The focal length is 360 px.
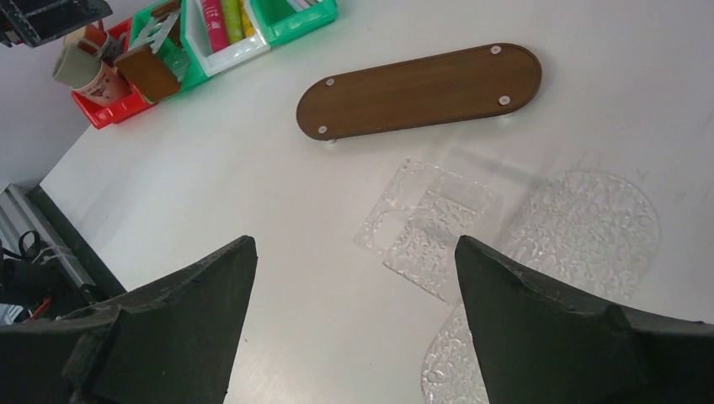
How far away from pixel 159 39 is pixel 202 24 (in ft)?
0.263

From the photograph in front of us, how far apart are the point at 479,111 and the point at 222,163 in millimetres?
373

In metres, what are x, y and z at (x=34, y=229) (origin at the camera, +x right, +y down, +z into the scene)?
(-0.575, 0.048, 0.635)

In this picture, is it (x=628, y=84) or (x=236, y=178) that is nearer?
(x=628, y=84)

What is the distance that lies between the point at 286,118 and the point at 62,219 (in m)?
0.449

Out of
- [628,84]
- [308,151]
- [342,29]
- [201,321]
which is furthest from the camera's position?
[342,29]

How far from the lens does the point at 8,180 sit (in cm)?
71.6

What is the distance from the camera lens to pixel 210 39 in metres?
0.588

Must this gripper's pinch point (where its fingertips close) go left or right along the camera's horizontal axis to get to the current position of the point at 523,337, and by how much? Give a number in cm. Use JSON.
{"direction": "right", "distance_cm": 4.2}

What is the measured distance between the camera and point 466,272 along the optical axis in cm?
13.6

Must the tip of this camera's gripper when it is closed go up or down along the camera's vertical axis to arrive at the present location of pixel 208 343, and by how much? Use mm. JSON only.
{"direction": "down", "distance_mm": 23}

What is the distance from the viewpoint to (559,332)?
75mm

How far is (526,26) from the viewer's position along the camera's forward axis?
0.464m

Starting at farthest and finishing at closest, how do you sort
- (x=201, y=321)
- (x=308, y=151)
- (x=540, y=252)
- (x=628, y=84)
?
1. (x=308, y=151)
2. (x=628, y=84)
3. (x=540, y=252)
4. (x=201, y=321)

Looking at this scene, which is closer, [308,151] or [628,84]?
[628,84]

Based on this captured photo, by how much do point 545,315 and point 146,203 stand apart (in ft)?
2.040

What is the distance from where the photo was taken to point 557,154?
38.7cm

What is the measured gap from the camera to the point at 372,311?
38.7 centimetres

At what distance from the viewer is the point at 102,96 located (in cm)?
62.2

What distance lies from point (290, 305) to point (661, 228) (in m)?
0.381

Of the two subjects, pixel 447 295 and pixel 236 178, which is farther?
pixel 236 178

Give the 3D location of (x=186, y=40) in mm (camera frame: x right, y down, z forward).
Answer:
(-280, -260, 581)

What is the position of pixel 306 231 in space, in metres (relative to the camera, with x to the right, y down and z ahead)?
(-0.066, 0.036, 0.453)

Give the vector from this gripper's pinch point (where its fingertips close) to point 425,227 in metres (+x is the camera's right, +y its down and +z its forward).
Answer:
(0.074, 0.011, 0.254)

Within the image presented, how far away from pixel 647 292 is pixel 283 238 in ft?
1.245

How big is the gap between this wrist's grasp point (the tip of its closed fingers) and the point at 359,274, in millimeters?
267

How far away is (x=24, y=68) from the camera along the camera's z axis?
2.168 feet
